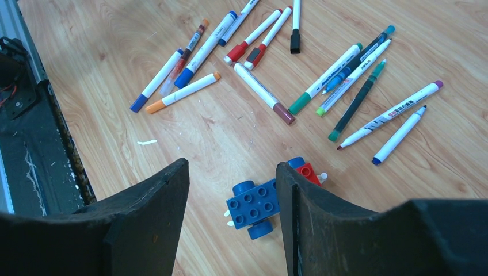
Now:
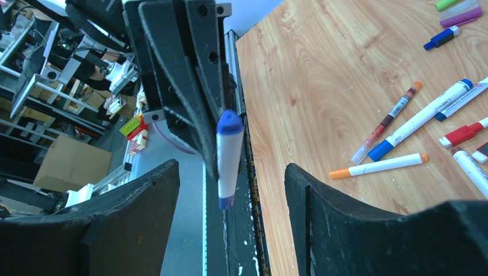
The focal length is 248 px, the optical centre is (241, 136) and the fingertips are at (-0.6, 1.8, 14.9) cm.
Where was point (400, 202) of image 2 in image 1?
[207, 116]
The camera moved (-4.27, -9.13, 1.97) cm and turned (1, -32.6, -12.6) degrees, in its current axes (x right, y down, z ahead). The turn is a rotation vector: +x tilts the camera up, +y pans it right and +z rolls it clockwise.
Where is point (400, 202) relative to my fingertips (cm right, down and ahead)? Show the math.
Match in image 1: (207, 116)
Lens distortion: small
Corrected for the turn = (207, 116) rotated by (-1, 32.6, 12.6) degrees = (360, 128)
Shift in y = 128 - 202 = -74 px
Pixels from centre = 128 - 136 = -8 px
Depth = (focal length * move down - pixels from centre * move ahead) / shift = (248 * (-9.13) - (-8) * 1.97) / (-74) = (-2264.24 - (-15.76)) / (-74) = -2248.48 / (-74) = 30.4 cm
Right of the camera: about 19.8 cm
Down from the camera: about 8.2 cm
From the fingertips = (right, down, depth) - fingertips = (19.8, 8.2, 30.4) - (-0.6, 1.8, 14.9) = (20.4, 6.4, 15.5) cm
If I closed now, would that point be between the fingertips? no
